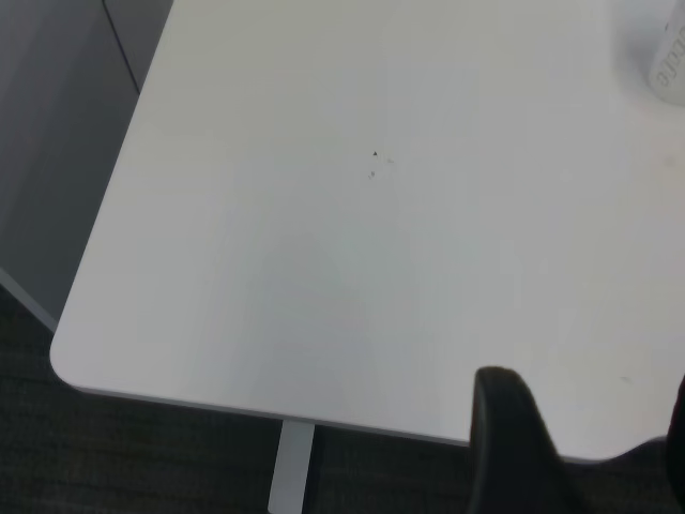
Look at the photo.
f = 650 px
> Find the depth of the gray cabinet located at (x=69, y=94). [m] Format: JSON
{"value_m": 0.95}
